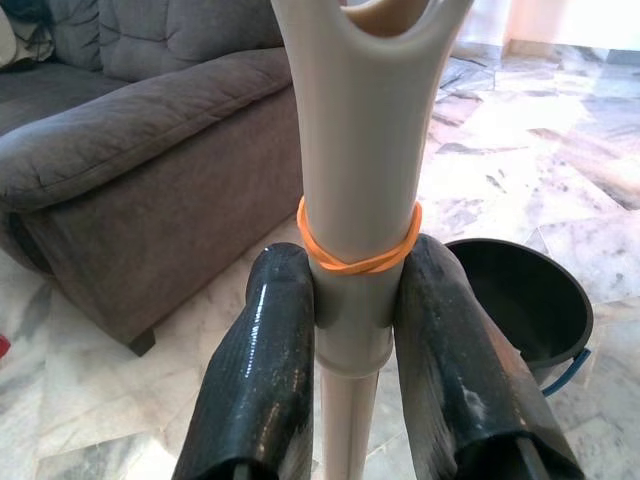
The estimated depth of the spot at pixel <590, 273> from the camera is 107.7 centimetres.
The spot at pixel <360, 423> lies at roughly 12.8 centimetres from the camera.
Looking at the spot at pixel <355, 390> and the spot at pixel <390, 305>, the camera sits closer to the spot at pixel <390, 305>.
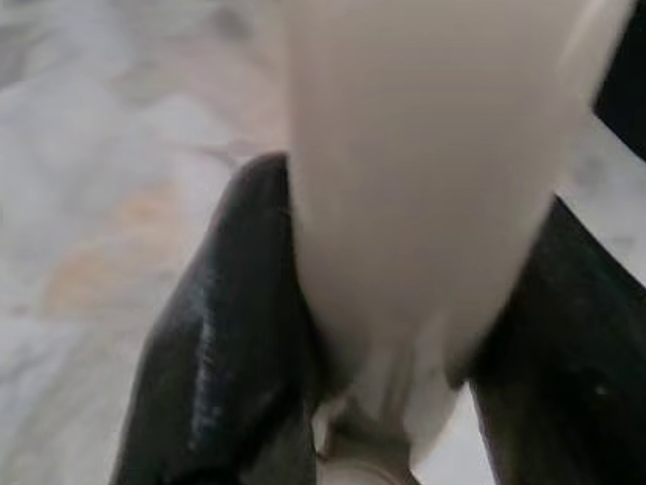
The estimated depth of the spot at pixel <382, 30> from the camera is 6.6 centimetres.
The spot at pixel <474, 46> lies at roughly 6.4 centimetres from the camera.
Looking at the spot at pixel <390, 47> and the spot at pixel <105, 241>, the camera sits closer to the spot at pixel <390, 47>.
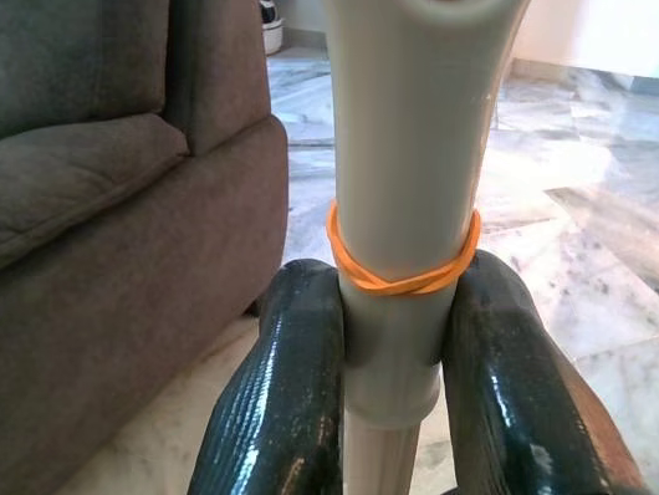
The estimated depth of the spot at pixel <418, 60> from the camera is 5.8 centimetres.
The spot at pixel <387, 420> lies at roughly 10.4 centimetres from the camera.
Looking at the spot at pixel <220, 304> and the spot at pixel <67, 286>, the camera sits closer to the spot at pixel <67, 286>.
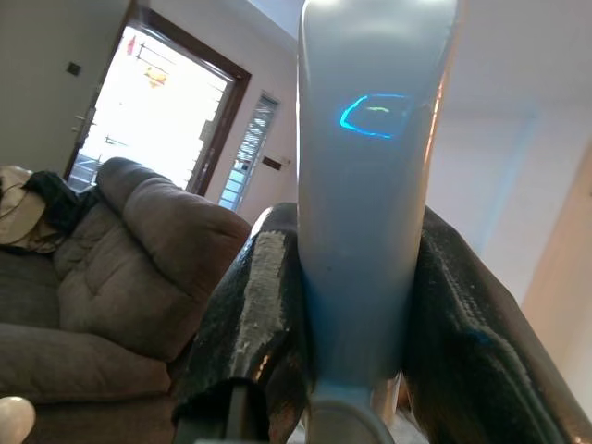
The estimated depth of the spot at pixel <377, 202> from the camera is 5.9 centimetres.
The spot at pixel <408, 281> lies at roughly 6.4 centimetres from the camera.
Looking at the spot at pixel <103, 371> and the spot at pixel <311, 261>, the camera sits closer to the spot at pixel <311, 261>.
